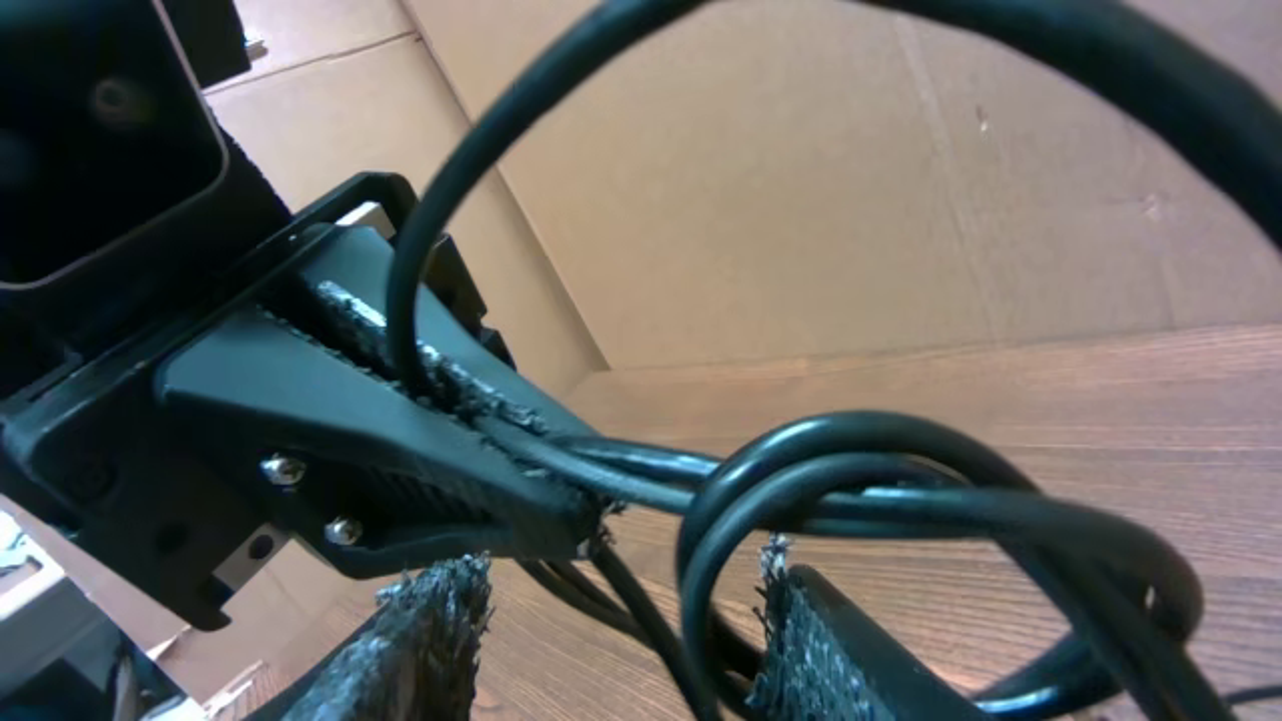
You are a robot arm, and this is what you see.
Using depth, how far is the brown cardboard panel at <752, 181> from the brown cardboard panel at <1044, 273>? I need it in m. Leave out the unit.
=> 0.317
